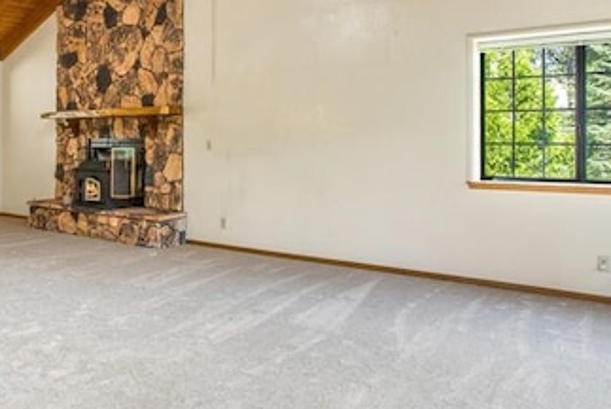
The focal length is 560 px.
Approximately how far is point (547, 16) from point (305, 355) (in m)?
3.31

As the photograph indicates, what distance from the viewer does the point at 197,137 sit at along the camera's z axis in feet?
21.2

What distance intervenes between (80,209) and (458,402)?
206 inches

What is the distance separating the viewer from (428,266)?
17.6 ft

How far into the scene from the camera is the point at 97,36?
282 inches

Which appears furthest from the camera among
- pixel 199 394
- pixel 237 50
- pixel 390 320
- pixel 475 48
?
pixel 237 50

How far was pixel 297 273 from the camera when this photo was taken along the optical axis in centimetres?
530

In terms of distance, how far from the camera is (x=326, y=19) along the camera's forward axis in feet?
18.2

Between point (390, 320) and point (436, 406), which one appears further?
point (390, 320)

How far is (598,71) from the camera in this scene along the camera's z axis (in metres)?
4.89

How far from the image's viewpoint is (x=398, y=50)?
5273 millimetres

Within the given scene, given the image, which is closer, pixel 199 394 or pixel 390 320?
pixel 199 394

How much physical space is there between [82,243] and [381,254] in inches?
130

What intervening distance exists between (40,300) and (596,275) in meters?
4.23

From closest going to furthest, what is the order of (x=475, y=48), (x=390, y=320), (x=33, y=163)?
(x=390, y=320), (x=475, y=48), (x=33, y=163)

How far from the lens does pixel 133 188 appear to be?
6.97m

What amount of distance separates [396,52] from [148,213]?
329cm

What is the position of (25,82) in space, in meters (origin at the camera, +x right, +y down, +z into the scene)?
(-4.36, -1.90, 7.98)

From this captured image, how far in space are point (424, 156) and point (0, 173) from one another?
677 centimetres

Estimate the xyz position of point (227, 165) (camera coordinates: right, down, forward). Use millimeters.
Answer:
(-894, -443, 6278)

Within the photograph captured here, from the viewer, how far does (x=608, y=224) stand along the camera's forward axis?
4802 millimetres

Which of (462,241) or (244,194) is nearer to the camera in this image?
(462,241)

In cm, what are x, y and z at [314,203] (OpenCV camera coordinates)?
(6, -2, 581)
